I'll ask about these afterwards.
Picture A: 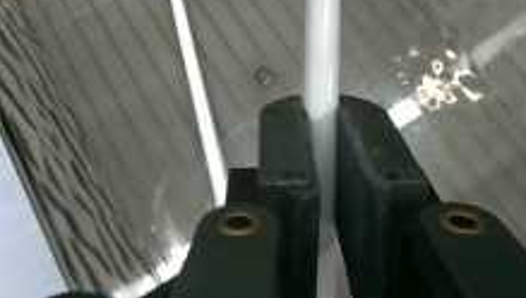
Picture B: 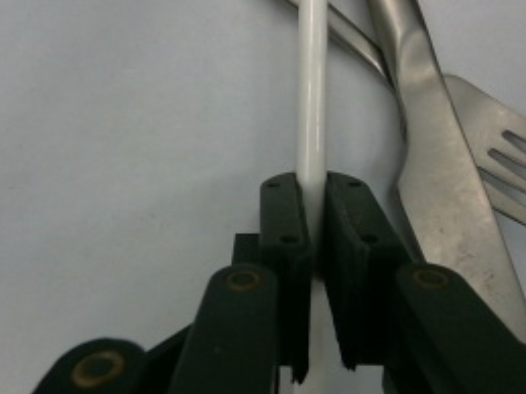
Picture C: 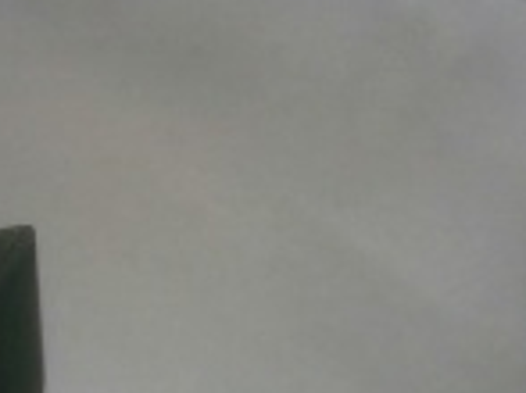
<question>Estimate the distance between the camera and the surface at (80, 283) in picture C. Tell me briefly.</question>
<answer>I'd say 8.4 inches.</answer>
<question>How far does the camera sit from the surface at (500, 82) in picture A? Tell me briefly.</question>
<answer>It's about 7.7 inches away.</answer>
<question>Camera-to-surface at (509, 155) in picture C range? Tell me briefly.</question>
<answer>About 8.4 inches.</answer>
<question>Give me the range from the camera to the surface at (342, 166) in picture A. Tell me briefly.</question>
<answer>Estimated at 3.4 inches.</answer>
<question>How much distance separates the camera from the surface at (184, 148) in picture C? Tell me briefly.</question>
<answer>It's 9.1 inches away.</answer>
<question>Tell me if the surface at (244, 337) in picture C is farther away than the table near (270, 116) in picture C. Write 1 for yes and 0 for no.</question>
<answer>0</answer>
